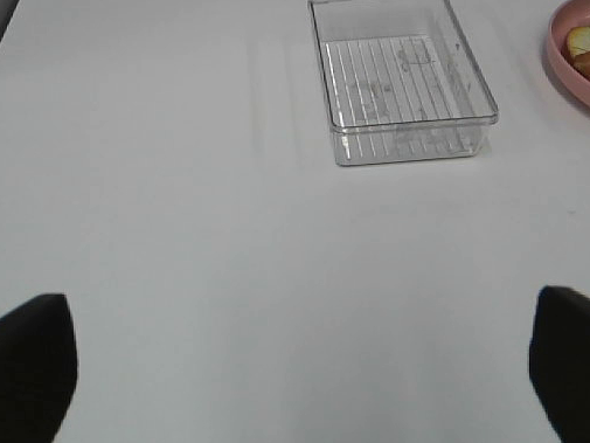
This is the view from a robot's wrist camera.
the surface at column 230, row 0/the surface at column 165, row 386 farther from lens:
surface at column 230, row 0
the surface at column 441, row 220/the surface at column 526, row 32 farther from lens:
surface at column 526, row 32
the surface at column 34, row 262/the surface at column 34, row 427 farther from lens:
surface at column 34, row 262
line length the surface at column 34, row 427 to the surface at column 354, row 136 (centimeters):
37.2
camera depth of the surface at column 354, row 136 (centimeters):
45.2
